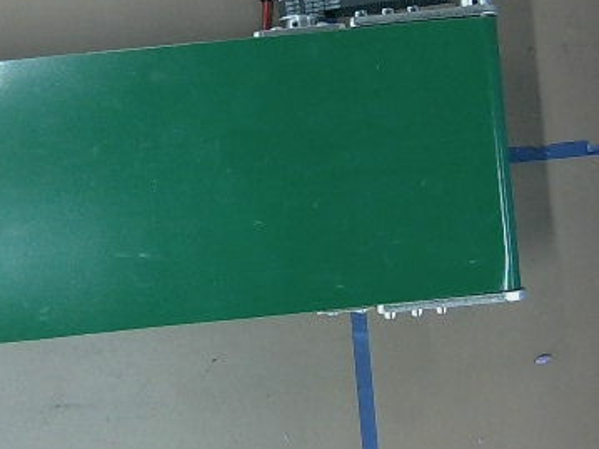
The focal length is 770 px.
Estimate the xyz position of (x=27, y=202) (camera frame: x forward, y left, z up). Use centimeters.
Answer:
(42.2, 14.3, 1.2)

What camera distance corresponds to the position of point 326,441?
49.2 centimetres

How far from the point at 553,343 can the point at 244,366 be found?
19.5 cm

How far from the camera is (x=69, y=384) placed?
1.635 ft

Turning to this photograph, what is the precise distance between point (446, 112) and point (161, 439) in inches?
10.62

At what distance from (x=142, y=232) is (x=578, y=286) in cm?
26.6

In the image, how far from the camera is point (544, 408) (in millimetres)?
482

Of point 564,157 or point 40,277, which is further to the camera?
point 564,157

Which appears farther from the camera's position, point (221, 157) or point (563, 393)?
point (563, 393)

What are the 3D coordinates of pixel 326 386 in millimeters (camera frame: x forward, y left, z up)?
(489, -17, -101)

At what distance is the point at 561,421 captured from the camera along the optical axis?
18.98 inches

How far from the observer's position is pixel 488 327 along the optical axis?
0.480 m

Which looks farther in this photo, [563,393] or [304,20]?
[563,393]

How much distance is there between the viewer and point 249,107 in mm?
413

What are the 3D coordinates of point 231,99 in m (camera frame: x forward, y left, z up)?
(0.413, 0.036, 0.067)

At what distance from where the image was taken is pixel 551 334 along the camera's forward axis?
47.8 cm

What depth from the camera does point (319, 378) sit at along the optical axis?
19.25 inches

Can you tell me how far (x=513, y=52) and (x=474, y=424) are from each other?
23.5 centimetres

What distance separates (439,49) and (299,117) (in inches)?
3.29

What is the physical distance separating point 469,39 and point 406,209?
0.320 feet

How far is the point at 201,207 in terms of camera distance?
1.370 ft
